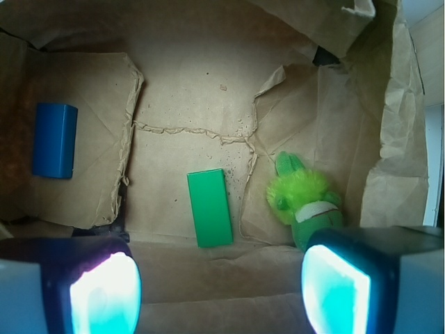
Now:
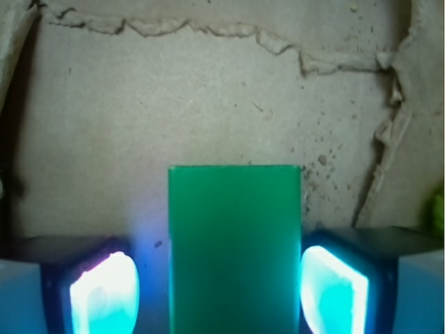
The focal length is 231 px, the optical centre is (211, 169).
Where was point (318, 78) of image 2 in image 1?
[227, 145]
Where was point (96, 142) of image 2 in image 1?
[156, 168]
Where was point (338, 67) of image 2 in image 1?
[233, 141]
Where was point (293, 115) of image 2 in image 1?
[218, 157]
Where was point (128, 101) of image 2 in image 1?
[166, 155]
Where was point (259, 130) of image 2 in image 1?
[207, 163]
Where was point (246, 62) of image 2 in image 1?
[202, 141]
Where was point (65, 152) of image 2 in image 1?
[146, 171]
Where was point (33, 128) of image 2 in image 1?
[135, 163]
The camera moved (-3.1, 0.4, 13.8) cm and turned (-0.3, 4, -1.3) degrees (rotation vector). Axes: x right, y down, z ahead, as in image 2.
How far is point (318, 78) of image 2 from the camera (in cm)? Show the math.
Match in image 1: (227, 145)
Lens distortion: small
Without the rotation = (227, 145) rotated by (0.3, -4, 1.3) degrees = (211, 144)
Disparity in x = 211 - 318 = -107 px
Pixels from centre = 211 - 211 = 0 px
Depth = (focal length × move right - pixels from centre × move ahead) / disparity = (231 × (-3.1) - 0 × 13.8) / (-107) = (-716.1 - 0) / (-107) = -716.1 / (-107) = 6.7 cm
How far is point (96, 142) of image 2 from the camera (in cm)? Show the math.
Match in image 1: (156, 168)
Lens distortion: small
Without the rotation = (156, 168) rotated by (0.3, -4, 1.3) degrees = (139, 165)
Disparity in x = 139 - 96 = 43 px
Pixels from centre = 139 - 211 = -72 px
Depth = (focal length × move right - pixels from centre × move ahead) / disparity = (231 × (-3.1) - (-72) × 13.8) / 43 = (-716.1 - (-993.6)) / 43 = 277.5 / 43 = 6.5 cm
